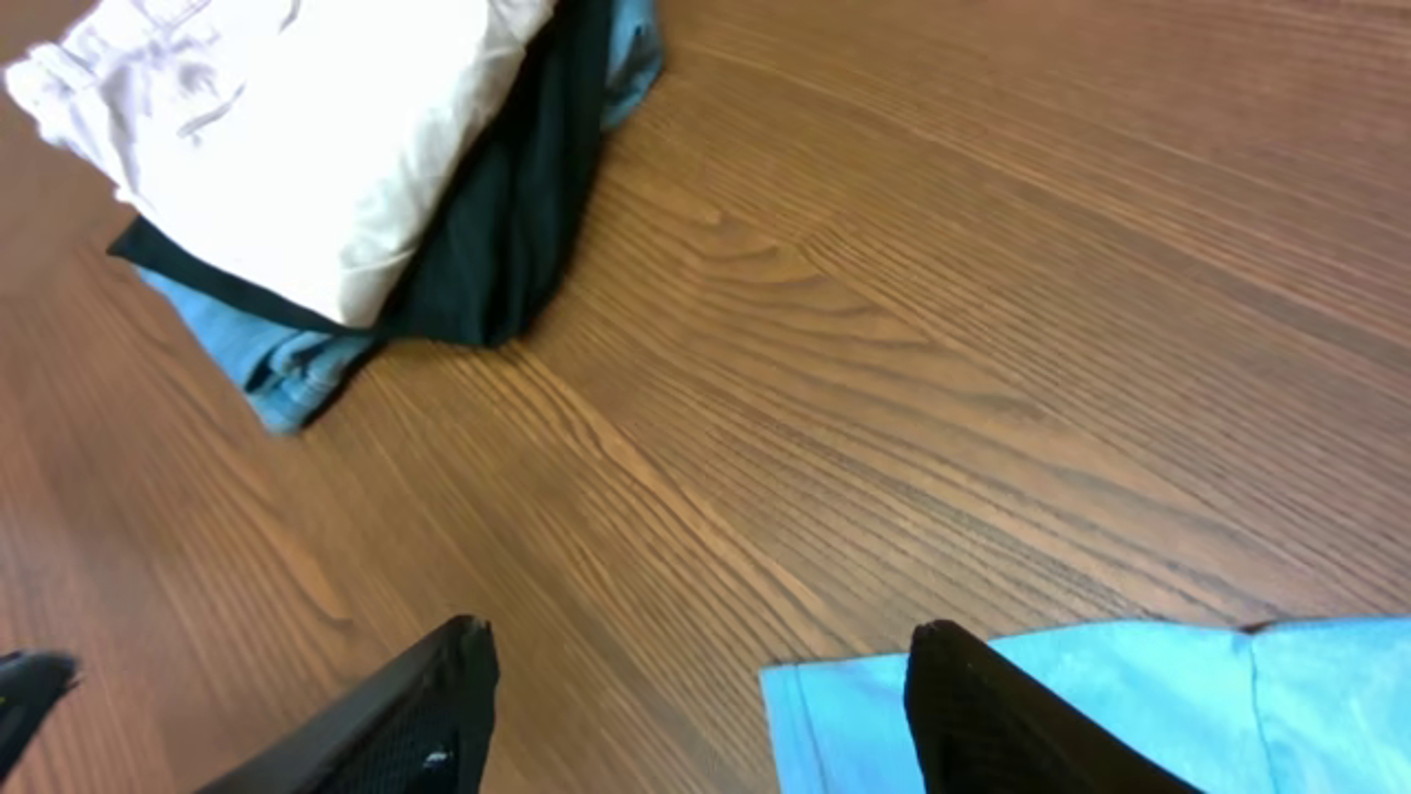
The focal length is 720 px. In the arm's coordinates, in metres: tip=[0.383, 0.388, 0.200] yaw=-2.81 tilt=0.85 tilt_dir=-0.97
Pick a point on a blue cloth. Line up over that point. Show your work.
Blue cloth: at (1271, 709)
Going straight down, the gripper lands at: (855, 674)
Error right in the picture ≈ 0.135 m
Error up in the picture ≈ -0.010 m
Picture right, in the arm's axes = (cos(yaw), sin(yaw)) = (cos(-2.81), sin(-2.81)) = (-0.946, -0.326)
Picture up, in the arm's axes = (-sin(yaw), cos(yaw)) = (0.326, -0.946)
Move = error right * picture right + error up * picture up = 0.135 * (-0.946, -0.326) + (-0.010) * (0.326, -0.946) = (-0.131, -0.035) m
Target = tip + move = (0.383, 0.388) + (-0.131, -0.035) = (0.252, 0.353) m
Length of the move = sqrt((-0.131)^2 + (-0.035)^2) = 0.136 m
Lined up before moving (within 0.02 m)? 0.136 >= 0.02, so no
